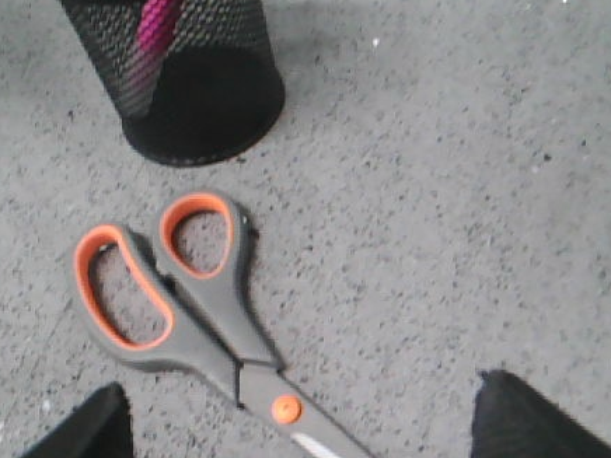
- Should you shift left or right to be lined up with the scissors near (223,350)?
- It's left for the scissors near (223,350).
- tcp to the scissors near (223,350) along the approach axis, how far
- Still 13cm.
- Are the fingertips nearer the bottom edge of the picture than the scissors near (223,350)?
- Yes.
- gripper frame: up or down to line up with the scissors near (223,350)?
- Go down.
